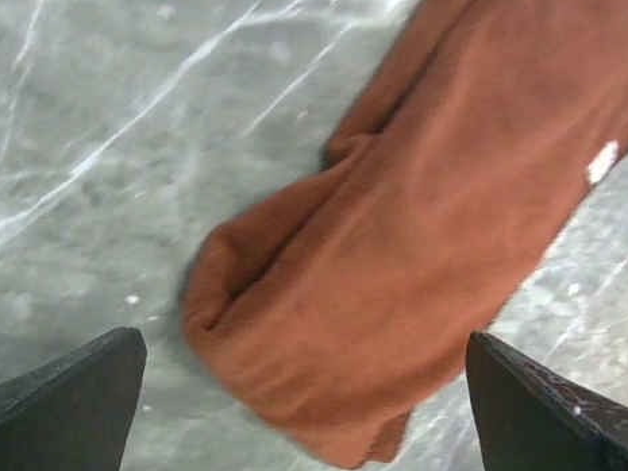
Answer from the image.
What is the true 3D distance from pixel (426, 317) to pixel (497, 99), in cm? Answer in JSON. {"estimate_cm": 10.1}
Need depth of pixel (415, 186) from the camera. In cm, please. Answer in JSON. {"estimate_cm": 21.7}
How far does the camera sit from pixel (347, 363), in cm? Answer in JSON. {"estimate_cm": 25.0}
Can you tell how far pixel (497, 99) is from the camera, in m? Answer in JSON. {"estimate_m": 0.248}
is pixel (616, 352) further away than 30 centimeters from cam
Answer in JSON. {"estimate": true}
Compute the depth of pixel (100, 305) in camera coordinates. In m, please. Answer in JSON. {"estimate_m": 0.194}
